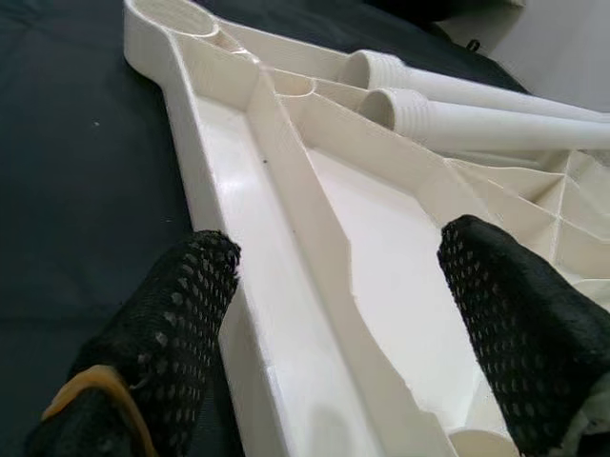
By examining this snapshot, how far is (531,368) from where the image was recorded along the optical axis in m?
0.063

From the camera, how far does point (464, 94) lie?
31.9cm

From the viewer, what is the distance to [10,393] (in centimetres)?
10.8

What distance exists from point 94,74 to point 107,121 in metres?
0.042

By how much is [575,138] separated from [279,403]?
0.383 metres

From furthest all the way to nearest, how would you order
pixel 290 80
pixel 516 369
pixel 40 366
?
pixel 290 80 > pixel 40 366 > pixel 516 369

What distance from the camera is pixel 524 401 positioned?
64 millimetres

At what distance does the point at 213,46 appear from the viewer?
0.707 feet

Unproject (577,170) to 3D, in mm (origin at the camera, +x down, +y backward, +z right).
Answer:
(-51, -365, 258)

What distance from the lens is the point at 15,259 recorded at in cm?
13.4

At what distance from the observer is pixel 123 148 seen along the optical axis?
19.0 centimetres

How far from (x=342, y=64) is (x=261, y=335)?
25.9 cm

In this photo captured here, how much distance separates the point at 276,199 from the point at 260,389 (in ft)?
0.374

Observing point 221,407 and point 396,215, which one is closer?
point 221,407

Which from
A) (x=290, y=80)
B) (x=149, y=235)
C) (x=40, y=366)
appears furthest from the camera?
(x=290, y=80)

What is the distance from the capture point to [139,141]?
0.648 feet

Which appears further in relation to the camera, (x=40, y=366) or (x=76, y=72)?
(x=76, y=72)

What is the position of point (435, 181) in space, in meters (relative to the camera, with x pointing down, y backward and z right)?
(-0.029, -0.258, 0.086)

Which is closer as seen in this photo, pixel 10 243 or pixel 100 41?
pixel 10 243

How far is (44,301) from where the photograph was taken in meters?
0.129

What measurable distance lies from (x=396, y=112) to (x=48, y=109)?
0.197 m

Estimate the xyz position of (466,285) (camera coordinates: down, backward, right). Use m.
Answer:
(0.014, -0.085, 0.035)

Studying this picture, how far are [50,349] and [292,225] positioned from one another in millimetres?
111
